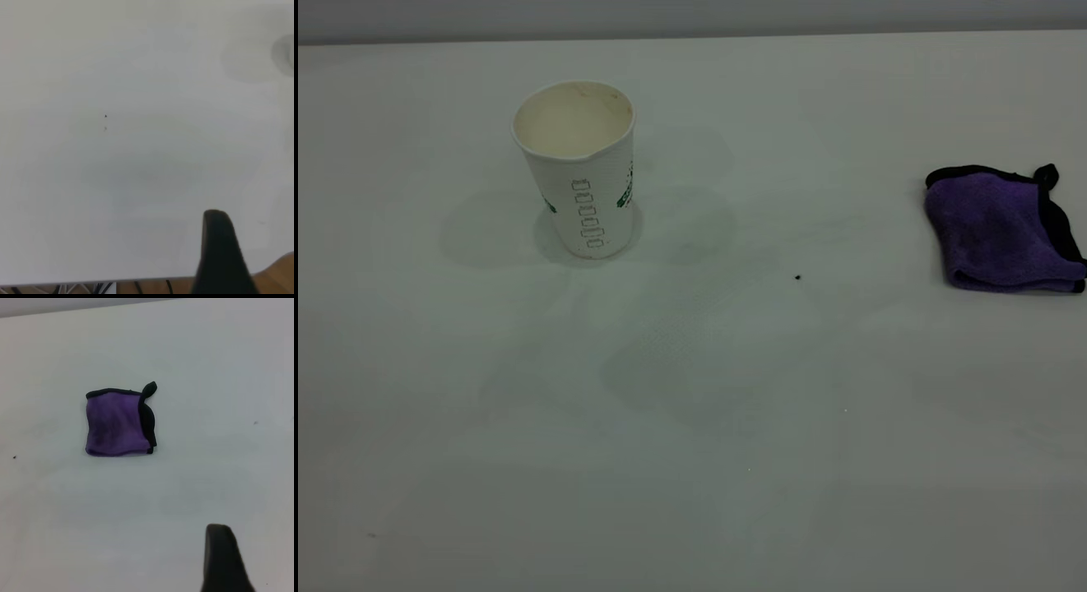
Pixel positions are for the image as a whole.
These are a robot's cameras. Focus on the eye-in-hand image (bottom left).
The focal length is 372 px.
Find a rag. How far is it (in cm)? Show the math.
Location: (117, 422)
Endpoints: (87, 418), (155, 419)
Apparent size = √((155 − 87)² + (419 − 418)²) = 68 px
Physical size ≈ 10.7 cm
Distance = focal length × physical size ÷ apparent size = 372 × 10.7 ÷ 68 = 58.5 cm
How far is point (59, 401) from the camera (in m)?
0.628
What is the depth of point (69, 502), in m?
0.528
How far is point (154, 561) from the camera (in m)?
0.477
